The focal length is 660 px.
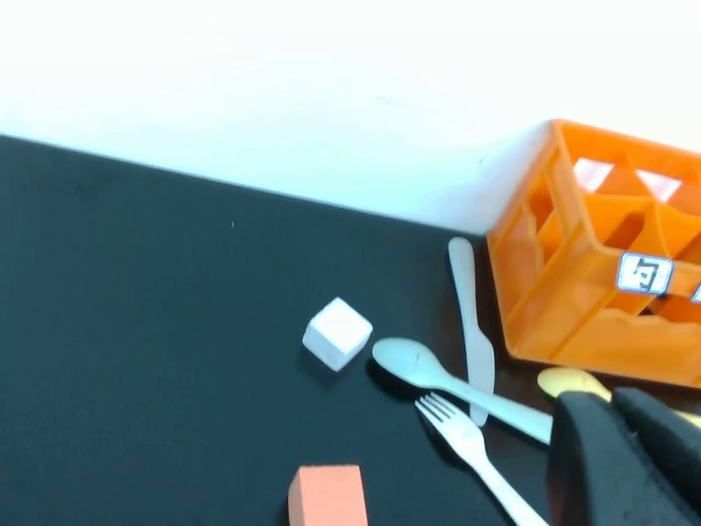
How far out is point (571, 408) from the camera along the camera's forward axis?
0.10m

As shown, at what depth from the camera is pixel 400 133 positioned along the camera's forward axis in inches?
21.34

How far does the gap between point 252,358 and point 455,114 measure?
24.9 cm

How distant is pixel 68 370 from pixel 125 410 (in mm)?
46

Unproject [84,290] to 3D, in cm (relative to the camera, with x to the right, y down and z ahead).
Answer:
(-18.3, 1.3, 46.8)

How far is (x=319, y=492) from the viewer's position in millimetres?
375

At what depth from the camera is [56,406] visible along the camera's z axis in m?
0.41

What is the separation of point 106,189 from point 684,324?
459 mm

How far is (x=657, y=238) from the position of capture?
1.612 ft

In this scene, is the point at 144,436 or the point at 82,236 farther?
the point at 82,236

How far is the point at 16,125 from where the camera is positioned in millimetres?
544

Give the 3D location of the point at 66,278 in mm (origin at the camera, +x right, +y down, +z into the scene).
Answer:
(-198, 5, 471)

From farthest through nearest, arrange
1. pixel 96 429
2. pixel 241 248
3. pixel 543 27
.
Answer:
pixel 241 248, pixel 543 27, pixel 96 429

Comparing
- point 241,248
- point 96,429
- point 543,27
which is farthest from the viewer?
point 241,248

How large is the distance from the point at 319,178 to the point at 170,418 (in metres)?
0.25

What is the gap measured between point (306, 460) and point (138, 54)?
0.32 meters

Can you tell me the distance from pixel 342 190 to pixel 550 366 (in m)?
0.23

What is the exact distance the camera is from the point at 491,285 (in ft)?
1.92

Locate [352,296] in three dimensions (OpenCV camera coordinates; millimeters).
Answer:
(5, 20, 531)

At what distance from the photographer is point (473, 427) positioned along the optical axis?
465mm

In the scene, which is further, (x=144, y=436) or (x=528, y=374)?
(x=528, y=374)

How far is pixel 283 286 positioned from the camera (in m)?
0.52

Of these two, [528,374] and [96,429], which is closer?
[96,429]
